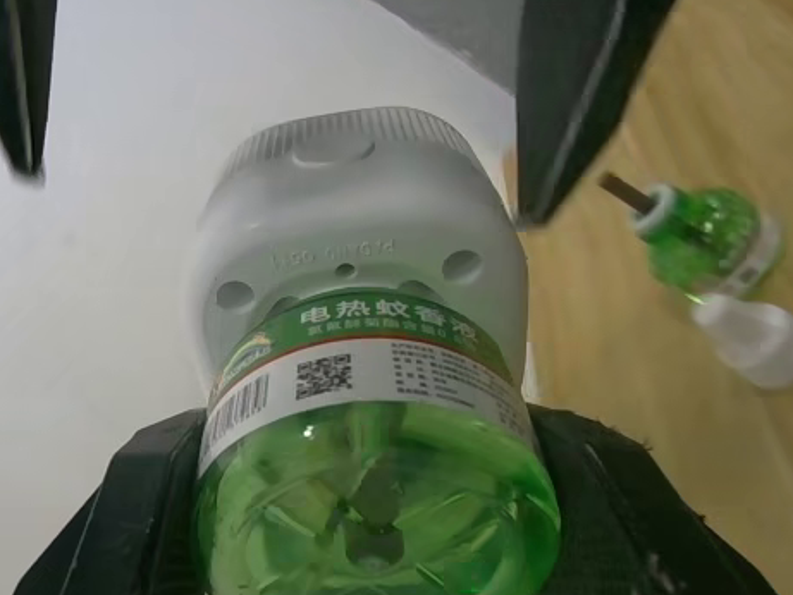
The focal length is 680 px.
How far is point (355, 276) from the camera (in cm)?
9.4
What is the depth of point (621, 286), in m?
0.35
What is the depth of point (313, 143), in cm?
10.2
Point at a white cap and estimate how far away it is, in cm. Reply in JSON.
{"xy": [762, 343], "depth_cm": 24.2}
